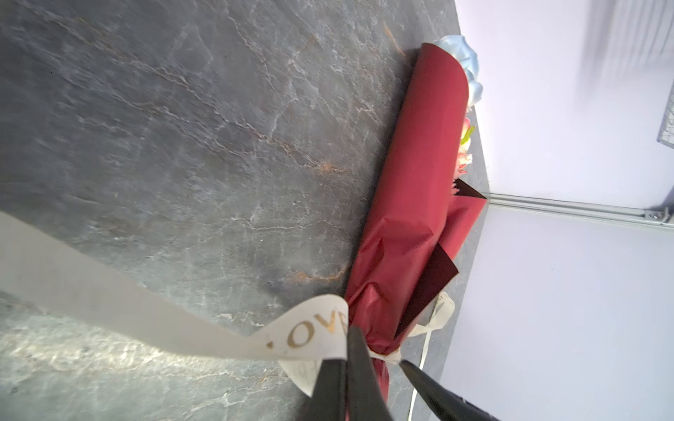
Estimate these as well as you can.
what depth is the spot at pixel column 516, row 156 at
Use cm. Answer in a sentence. The scene depth at the spot at pixel column 516, row 156 is 64.0 centimeters.
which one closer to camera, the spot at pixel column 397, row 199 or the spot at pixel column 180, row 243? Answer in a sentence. Between the spot at pixel column 397, row 199 and the spot at pixel column 180, row 243, the lens is nearest to the spot at pixel column 180, row 243.
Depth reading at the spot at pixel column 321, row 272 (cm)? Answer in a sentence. In this image, the depth of the spot at pixel column 321, row 272 is roughly 24.4 centimeters.
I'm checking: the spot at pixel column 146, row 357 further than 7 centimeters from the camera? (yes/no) yes
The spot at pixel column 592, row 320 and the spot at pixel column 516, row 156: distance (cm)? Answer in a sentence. The real-world distance between the spot at pixel column 592, row 320 and the spot at pixel column 516, row 156 is approximately 44.0 centimeters.
